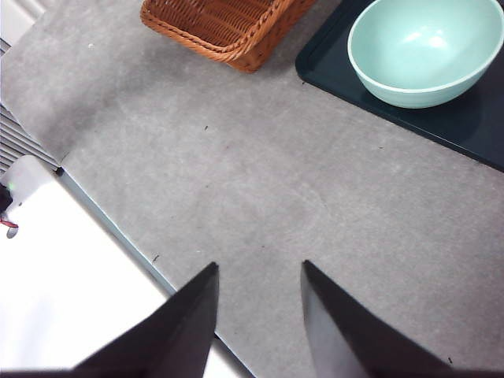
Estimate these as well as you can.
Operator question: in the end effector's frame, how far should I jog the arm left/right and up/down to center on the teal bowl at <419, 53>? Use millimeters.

Move the gripper 158 mm right and 69 mm up.

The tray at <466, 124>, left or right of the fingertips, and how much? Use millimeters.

About 181 mm right.

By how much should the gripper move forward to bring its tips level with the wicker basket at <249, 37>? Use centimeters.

The wicker basket at <249, 37>: 28.6 cm.

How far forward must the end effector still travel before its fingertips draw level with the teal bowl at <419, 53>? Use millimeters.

Roughly 272 mm ahead of the tips.

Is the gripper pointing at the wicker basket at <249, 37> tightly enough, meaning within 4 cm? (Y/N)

N

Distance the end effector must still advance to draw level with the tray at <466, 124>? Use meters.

Approximately 0.206 m.

